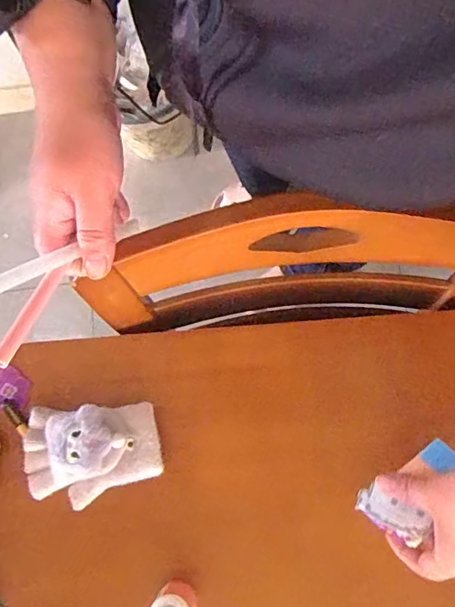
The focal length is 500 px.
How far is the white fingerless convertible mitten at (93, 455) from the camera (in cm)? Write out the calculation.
Opposite edges: (23, 457), (162, 458)
True size ≈ 13.0 cm
Size in the image = √((162 - 23)² + (458 - 457)²) = 139 px
Distance from the camera = focal length × true size / size in the image = 500 × 13.0 / 139 = 46.8 cm
